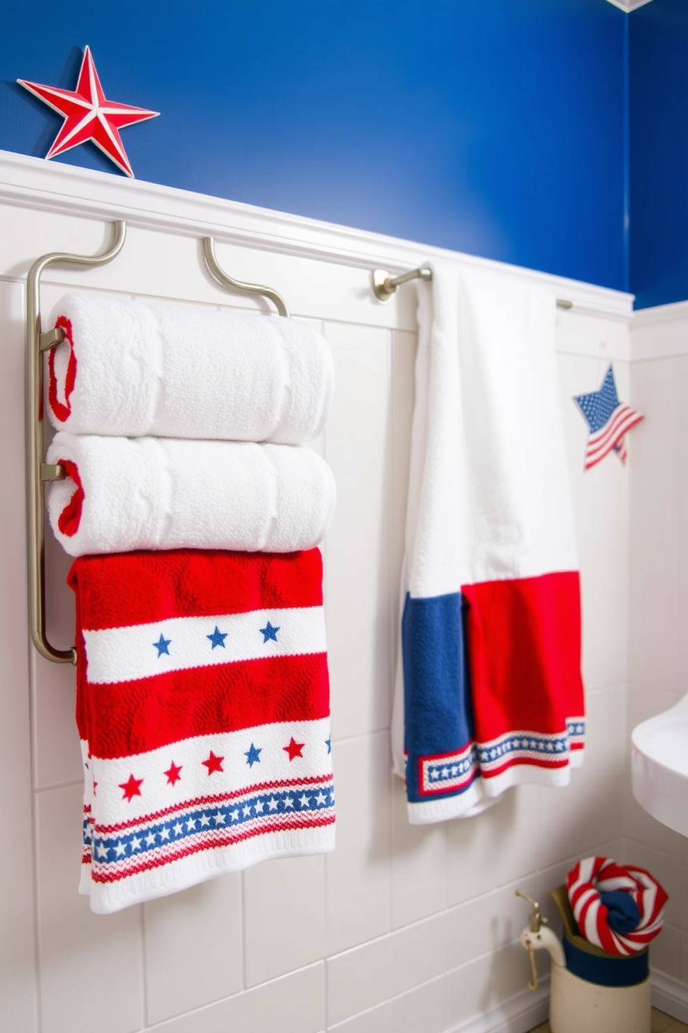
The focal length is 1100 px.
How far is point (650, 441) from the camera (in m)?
1.70
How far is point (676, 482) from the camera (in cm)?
165.6
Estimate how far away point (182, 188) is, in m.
1.21
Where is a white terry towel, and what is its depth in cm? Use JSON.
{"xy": [488, 552], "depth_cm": 140.8}
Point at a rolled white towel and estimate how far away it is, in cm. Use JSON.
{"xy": [186, 495], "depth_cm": 104.4}
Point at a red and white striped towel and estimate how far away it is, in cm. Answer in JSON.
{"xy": [199, 716], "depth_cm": 109.3}
